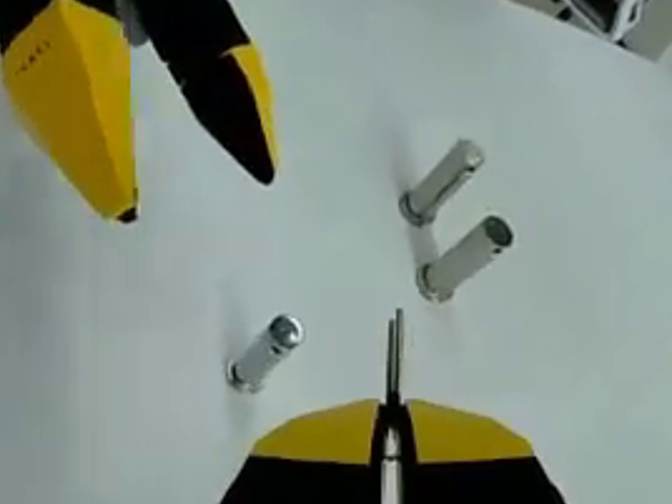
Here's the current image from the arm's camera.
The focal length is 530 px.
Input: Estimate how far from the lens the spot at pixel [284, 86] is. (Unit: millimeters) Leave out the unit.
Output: 352
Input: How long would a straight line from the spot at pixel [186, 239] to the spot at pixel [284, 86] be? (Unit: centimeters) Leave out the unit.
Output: 14.3
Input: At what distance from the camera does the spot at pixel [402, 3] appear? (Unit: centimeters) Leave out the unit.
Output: 48.0
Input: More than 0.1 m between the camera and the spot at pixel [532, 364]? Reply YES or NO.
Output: YES.
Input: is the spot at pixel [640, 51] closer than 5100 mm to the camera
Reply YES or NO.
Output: YES.
